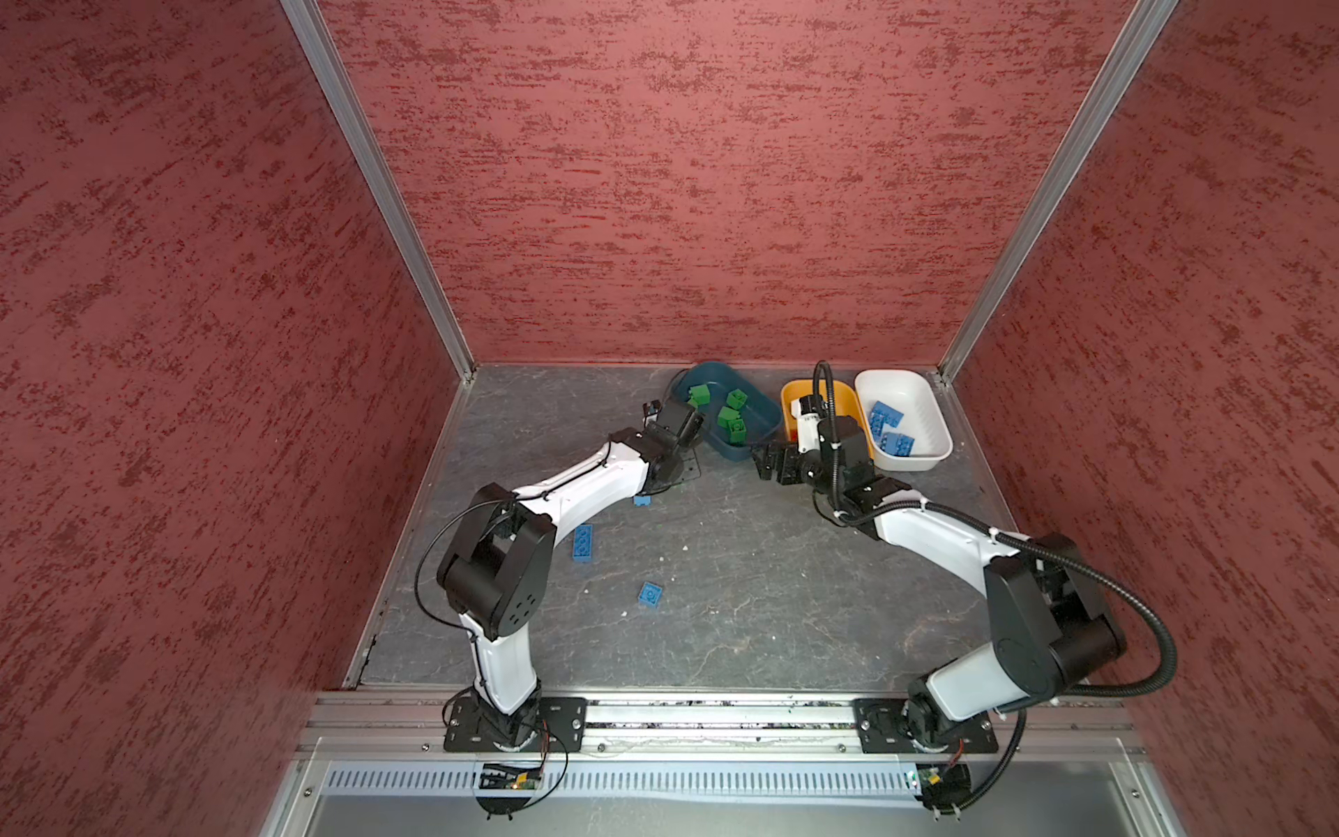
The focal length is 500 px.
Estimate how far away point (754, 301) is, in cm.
111.6
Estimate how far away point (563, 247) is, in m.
1.017
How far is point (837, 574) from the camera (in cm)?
91.3
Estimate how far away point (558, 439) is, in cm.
111.0
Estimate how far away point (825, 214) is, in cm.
95.4
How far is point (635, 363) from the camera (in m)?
1.282
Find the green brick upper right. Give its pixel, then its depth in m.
(728, 417), 1.106 m
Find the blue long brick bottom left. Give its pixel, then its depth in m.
(650, 593), 0.875 m
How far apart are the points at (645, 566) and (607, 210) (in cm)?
66.7
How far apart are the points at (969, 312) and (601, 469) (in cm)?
95.7
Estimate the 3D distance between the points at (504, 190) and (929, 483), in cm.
101.0
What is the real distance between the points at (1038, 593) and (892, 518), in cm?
18.3
